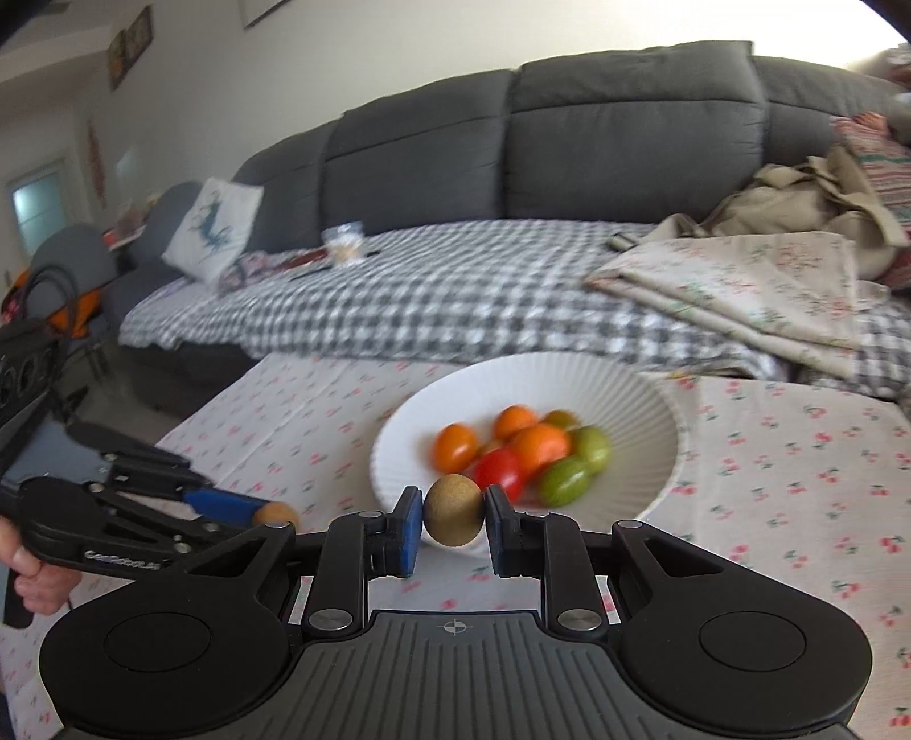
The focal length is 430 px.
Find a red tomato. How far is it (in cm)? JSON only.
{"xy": [501, 468], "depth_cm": 25.3}
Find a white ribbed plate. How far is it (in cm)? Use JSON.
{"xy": [602, 391], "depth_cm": 32.3}
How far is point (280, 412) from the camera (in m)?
0.463
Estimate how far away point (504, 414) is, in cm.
31.3
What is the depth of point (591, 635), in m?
0.053
